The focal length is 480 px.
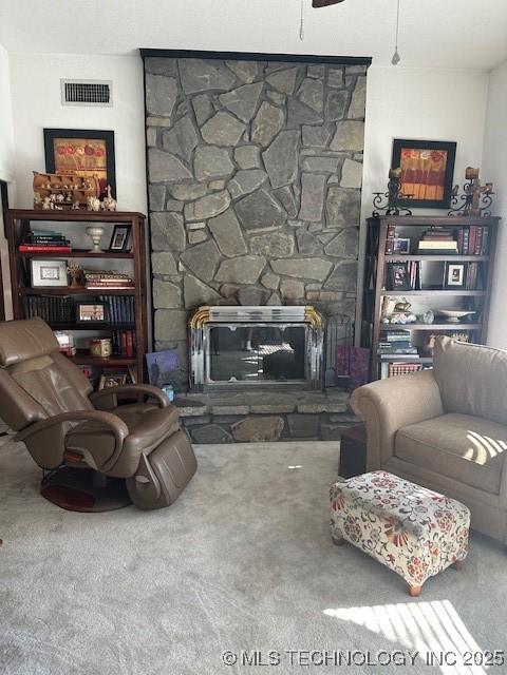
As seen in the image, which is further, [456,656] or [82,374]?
[82,374]

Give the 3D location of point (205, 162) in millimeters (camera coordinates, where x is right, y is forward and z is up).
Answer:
(-385, 3840, 1401)

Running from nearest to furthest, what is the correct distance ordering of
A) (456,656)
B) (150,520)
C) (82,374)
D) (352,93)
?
(456,656), (150,520), (82,374), (352,93)

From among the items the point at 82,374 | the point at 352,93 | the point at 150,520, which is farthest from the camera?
the point at 352,93

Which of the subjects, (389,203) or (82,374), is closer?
(82,374)

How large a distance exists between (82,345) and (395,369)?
2663 millimetres

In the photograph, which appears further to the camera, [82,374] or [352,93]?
[352,93]

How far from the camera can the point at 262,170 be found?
3887 millimetres

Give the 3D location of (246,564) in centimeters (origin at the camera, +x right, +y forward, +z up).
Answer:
(-3, 217, -103)

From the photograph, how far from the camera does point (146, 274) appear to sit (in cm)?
400

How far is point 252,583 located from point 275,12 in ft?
10.7

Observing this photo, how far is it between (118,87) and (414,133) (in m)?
2.44

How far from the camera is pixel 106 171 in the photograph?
388 centimetres

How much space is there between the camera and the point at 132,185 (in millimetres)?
3912

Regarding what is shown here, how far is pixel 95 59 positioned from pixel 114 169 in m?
0.83

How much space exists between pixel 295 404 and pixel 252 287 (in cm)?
105

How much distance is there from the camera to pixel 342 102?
3838mm

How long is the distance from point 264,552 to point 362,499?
535mm

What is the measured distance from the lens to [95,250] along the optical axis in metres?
3.75

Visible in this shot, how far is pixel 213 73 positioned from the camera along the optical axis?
3.73 meters

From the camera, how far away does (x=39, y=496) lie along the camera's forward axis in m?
2.77

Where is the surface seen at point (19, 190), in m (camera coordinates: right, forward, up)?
(-1.89, 3.87, 1.19)

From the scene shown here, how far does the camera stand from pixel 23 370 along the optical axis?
111 inches
